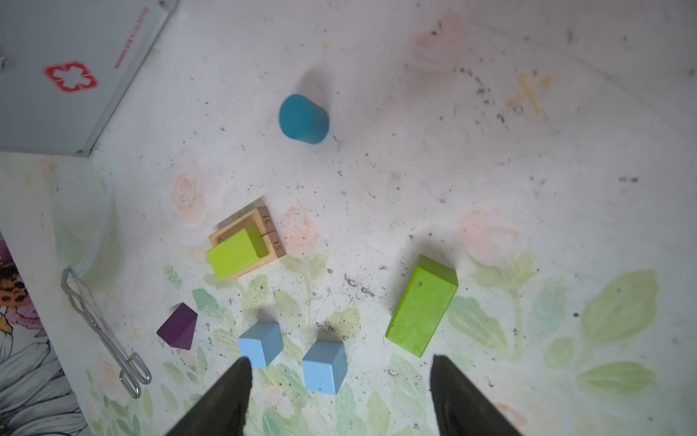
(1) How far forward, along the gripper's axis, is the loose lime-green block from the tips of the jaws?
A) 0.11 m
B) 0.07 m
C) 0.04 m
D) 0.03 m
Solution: B) 0.07 m
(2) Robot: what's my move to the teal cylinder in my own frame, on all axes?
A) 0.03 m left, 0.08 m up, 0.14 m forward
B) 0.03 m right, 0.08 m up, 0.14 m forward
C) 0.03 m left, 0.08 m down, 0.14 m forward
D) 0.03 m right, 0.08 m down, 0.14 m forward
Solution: A) 0.03 m left, 0.08 m up, 0.14 m forward
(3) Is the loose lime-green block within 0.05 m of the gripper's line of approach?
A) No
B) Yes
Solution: A) No
